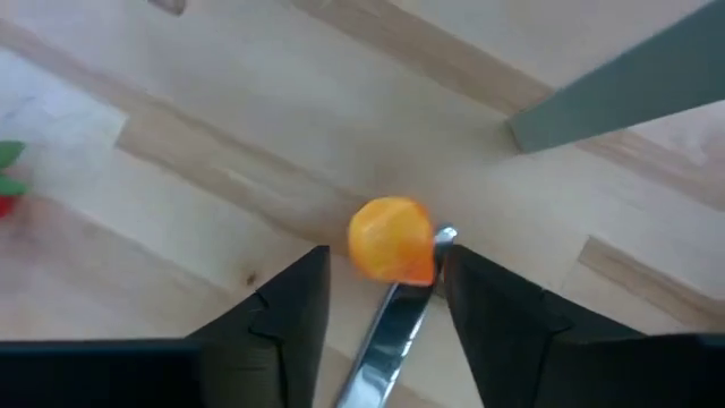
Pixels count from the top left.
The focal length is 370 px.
Q1. What movement along the gripper's own three axes takes its tips to the small orange fruit at (389,236) (inches)?
A1. 0.1 inches left, 0.1 inches up, 0.5 inches forward

Q2. Where is the knife blade at (394,323) vertically relative to where my hand is pointing, in the wrist camera image (inches)?
A2. 1.5 inches down

Q3. if the hand moves 1.7 inches straight ahead, does it still fall short of the knife blade at (394,323)
A3. No

